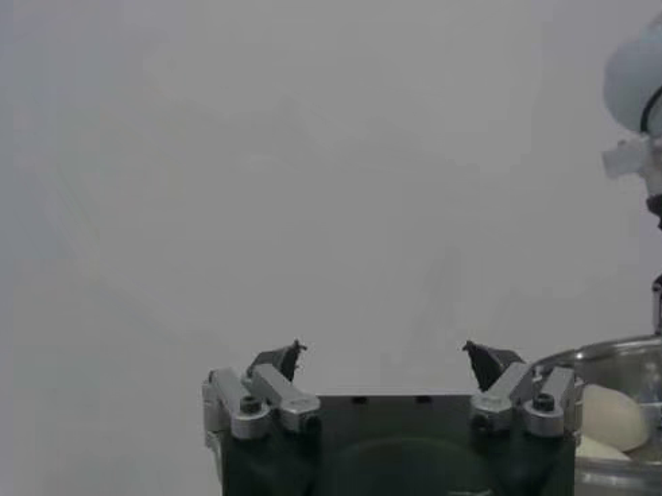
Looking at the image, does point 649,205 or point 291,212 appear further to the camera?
point 291,212

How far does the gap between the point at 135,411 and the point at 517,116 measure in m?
0.70

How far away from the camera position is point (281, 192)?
641 mm

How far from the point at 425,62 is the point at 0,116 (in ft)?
1.95

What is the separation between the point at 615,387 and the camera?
45.4 cm

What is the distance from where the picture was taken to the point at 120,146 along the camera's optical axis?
628mm

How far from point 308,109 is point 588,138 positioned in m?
0.44

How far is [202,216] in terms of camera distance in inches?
24.95

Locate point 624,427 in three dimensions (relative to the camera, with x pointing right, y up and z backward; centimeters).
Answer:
(27.9, -17.1, -40.0)

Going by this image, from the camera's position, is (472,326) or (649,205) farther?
(472,326)

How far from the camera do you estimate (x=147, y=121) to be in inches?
24.78

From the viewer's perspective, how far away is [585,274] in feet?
2.20

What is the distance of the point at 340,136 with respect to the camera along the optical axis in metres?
0.65

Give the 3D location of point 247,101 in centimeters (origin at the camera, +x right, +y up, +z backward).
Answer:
(-11.7, 20.6, -63.8)

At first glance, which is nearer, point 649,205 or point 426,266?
point 649,205

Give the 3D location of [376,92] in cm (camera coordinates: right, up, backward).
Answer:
(6.8, 22.9, -65.4)

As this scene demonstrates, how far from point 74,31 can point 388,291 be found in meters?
0.56

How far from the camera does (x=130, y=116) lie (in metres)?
0.63

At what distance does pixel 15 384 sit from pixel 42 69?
0.43m

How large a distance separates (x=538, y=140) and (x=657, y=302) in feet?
1.10

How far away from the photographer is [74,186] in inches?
24.63
